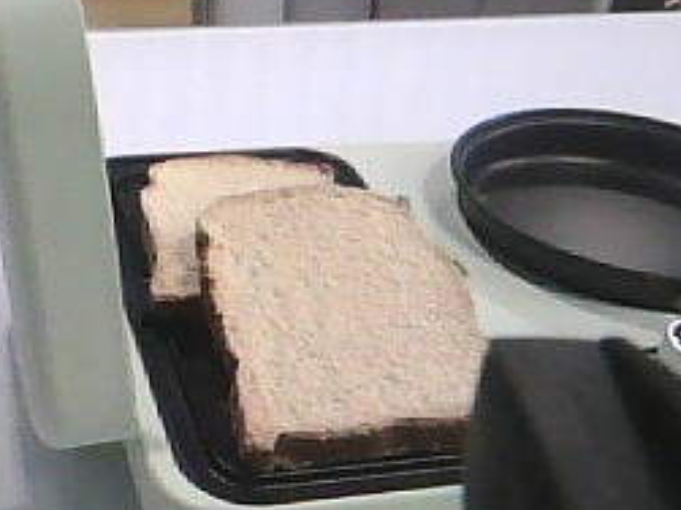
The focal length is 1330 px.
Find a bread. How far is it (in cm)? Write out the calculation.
Location: (343, 318)
Edges: (217, 335), (473, 307)
Apparent size = √((473 − 217)² + (335 − 307)²) = 258 px
Actual size ≈ 10.0 cm
Depth = focal length × actual size / apparent size = 1330 × 10.0 / 258 = 51.6 cm
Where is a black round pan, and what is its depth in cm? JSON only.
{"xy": [628, 210], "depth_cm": 64.8}
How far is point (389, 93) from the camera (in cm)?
89.7
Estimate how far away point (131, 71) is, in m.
0.902
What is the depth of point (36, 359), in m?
0.393
